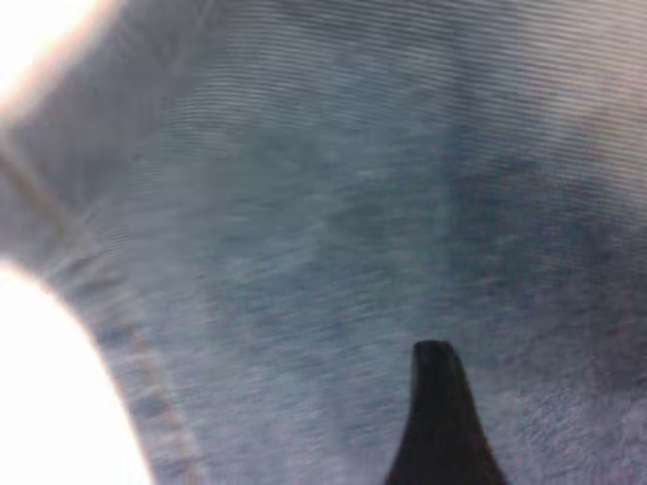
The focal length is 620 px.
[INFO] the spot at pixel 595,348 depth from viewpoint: 16 centimeters.
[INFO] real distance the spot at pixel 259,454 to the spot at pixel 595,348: 10 centimeters.
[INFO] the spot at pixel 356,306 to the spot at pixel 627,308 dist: 7 centimeters.
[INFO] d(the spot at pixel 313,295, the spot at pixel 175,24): 8 centimeters.
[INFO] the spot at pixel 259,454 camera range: 18 centimeters.
